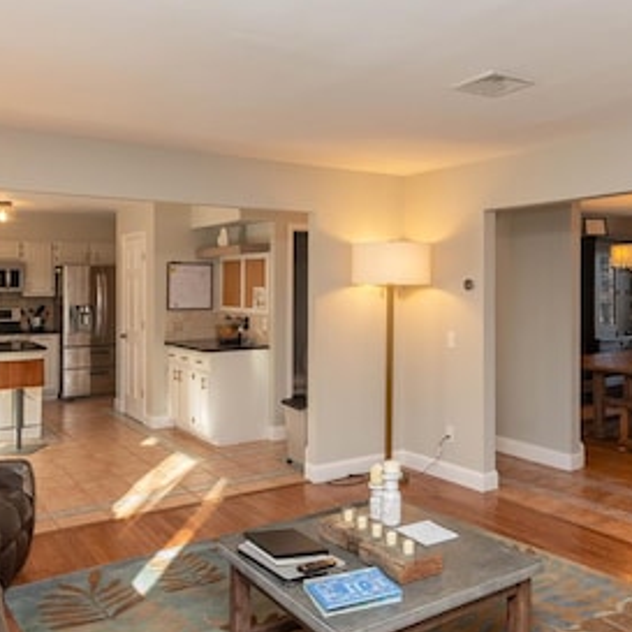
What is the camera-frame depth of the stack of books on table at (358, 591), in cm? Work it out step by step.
Edges: (309, 599), (396, 582)
Actual span across the line of sight ≈ 29.3 cm
Apparent span = √((396 − 309)² + (599 − 582)²) = 89 px
Focal length ≈ 690 px
Depth = focal length × actual span / apparent span = 690 × 29.3 / 89 = 227.2 cm
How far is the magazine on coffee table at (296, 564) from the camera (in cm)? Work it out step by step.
Edges: (236, 548), (343, 563)
Actual span across the line of sight ≈ 38.5 cm
Apparent span = √((343 − 236)² + (563 − 548)²) = 108 px
Depth = focal length × actual span / apparent span = 690 × 38.5 / 108 = 246.0 cm
